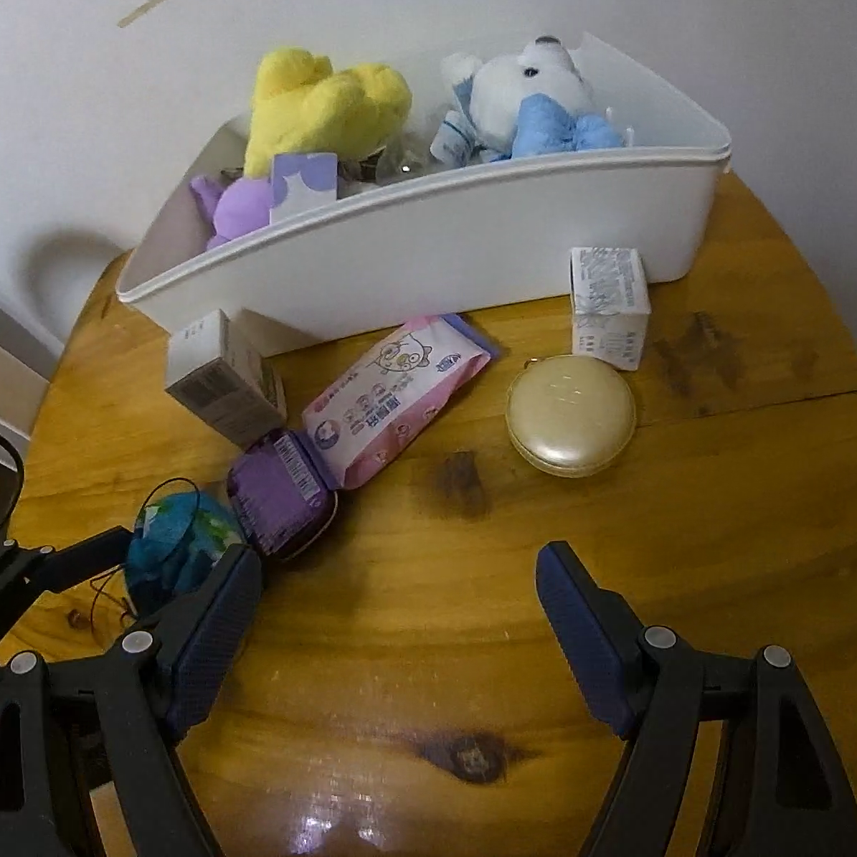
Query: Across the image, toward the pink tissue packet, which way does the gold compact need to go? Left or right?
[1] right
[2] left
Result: 2
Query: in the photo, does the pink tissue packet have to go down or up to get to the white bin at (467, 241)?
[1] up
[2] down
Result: 1
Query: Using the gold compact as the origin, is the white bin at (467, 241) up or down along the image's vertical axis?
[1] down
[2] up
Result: 2
